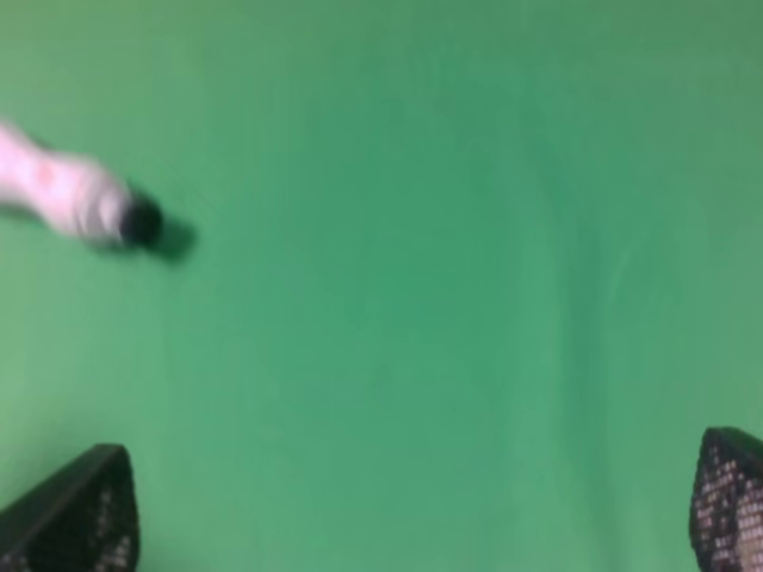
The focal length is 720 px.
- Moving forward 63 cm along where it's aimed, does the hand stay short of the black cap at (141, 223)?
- No
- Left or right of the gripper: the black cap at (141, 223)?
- Left
